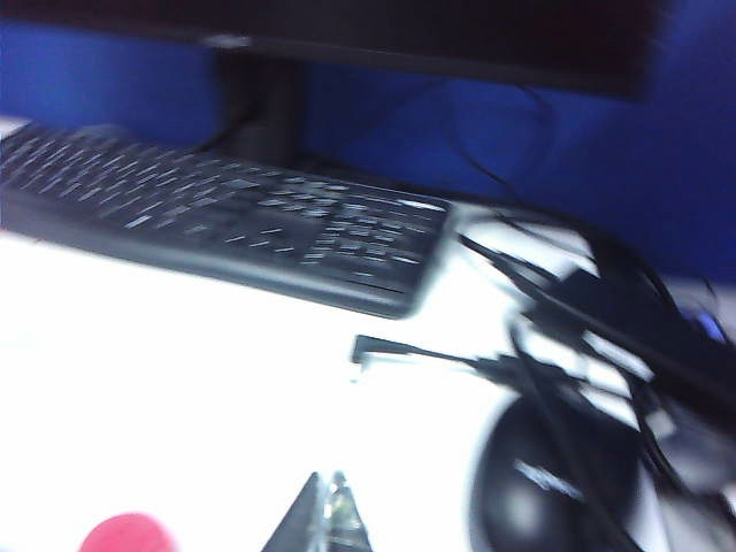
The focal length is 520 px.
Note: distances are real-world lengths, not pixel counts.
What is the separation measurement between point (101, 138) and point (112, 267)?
18.5cm

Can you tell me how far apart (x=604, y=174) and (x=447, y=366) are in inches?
13.25

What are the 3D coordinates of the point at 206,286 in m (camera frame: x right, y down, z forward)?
(-0.113, 0.008, 0.351)

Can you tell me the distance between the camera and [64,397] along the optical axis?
0.255 m

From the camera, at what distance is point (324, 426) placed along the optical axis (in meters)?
0.252

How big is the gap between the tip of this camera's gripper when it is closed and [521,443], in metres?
0.128

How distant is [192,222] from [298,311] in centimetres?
11.3

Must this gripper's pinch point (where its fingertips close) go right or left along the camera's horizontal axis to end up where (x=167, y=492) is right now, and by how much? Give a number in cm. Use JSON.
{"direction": "left", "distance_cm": 7.6}

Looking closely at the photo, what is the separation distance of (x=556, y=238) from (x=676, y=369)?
215 mm

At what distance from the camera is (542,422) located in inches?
8.32

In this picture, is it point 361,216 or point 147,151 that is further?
point 147,151

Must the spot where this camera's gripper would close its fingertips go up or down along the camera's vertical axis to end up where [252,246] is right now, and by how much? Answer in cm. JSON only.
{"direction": "up", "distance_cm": 5.7}

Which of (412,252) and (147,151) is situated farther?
(147,151)

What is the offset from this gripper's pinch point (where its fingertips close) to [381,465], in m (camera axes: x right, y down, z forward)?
(0.012, 0.048, 0.139)

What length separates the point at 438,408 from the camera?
269 mm

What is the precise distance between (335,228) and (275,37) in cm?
15.3

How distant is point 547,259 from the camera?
44.2 cm

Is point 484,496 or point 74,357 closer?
point 484,496

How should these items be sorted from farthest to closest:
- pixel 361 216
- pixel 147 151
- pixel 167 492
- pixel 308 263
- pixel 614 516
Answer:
1. pixel 147 151
2. pixel 361 216
3. pixel 308 263
4. pixel 167 492
5. pixel 614 516

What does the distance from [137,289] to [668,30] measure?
1.579 feet

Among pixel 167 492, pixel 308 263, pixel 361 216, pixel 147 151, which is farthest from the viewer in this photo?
pixel 147 151

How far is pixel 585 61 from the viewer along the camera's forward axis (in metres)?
0.354

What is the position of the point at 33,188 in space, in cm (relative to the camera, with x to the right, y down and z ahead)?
(-26.4, -6.7, 40.7)

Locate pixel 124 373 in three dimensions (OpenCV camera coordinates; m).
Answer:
(-0.130, 0.051, 0.273)

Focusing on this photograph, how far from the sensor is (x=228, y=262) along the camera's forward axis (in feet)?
1.158

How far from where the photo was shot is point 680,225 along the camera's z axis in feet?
1.756

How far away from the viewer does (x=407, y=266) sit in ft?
1.175
